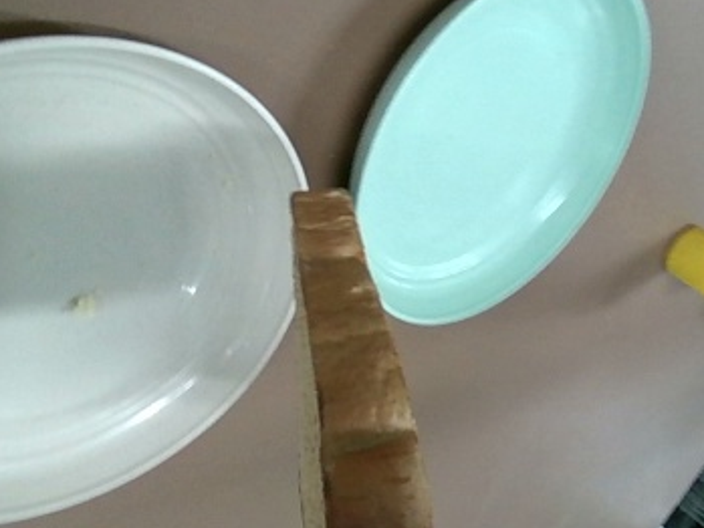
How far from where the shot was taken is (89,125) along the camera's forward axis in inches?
10.80

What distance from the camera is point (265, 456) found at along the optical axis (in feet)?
1.49

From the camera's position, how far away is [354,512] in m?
0.10

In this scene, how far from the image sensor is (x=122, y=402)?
0.35 m

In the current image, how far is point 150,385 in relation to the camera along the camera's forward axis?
35.3 centimetres

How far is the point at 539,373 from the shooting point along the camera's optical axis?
638 millimetres

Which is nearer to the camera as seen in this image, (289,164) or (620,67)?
(289,164)

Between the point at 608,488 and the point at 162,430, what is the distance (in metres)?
0.80

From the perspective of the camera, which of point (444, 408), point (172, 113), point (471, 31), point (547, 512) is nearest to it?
point (172, 113)

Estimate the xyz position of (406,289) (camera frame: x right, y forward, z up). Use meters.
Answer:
(0.030, 0.424, -0.014)

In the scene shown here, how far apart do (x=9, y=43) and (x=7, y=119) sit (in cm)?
2.6

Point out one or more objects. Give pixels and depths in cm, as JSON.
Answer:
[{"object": "slice", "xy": [370, 456], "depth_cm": 10.6}, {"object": "beige plate", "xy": [13, 275], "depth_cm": 28.8}]

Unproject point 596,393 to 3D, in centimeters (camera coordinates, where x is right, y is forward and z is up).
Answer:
(24.3, 75.2, -12.9)

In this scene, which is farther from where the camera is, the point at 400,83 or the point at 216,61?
the point at 400,83

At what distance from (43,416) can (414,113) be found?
0.677ft

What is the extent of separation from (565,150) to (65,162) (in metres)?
0.28

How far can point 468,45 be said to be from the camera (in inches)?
14.23

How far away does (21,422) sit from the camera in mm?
323
